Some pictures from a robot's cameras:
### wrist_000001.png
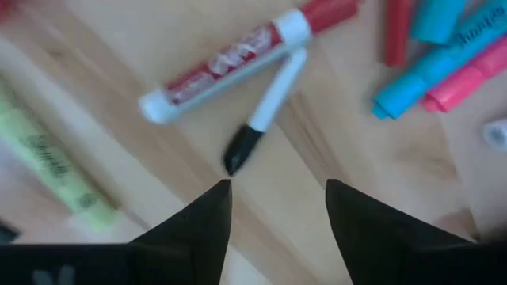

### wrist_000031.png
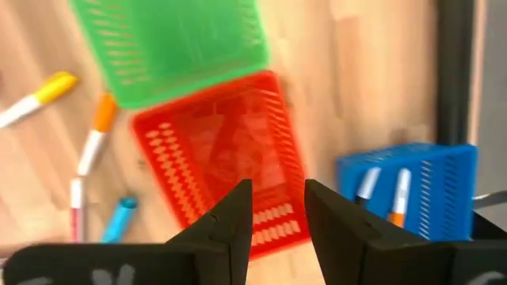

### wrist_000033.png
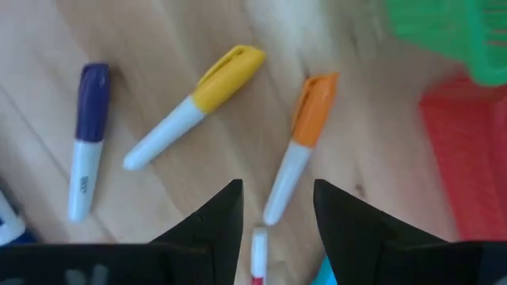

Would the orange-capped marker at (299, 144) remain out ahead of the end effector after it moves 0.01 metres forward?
yes
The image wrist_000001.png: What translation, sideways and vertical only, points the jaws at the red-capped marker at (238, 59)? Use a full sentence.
The end effector points straight at the red-capped marker at (238, 59) after shifting 0.018 metres left and 0.051 metres up.
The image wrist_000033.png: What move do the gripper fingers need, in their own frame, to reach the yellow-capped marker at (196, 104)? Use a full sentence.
To bring the fingertips to the yellow-capped marker at (196, 104), the gripper must move 0.038 metres left, 0.031 metres up and 0.022 metres forward.
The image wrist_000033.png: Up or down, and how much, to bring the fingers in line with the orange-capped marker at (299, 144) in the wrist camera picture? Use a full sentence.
In the eye-in-hand camera, the up/down gap between the gripper's aim and the orange-capped marker at (299, 144) is 0.010 metres up.
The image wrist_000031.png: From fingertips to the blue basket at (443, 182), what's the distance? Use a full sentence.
From the end effector fingertips to the blue basket at (443, 182) it is 0.225 metres.
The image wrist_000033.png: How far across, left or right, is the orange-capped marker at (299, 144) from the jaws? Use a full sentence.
The TCP must translate sideways to align with the orange-capped marker at (299, 144), by 0.012 metres right.
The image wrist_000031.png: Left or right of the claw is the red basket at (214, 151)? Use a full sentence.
With the gripper as reference, the red basket at (214, 151) sits to the left.
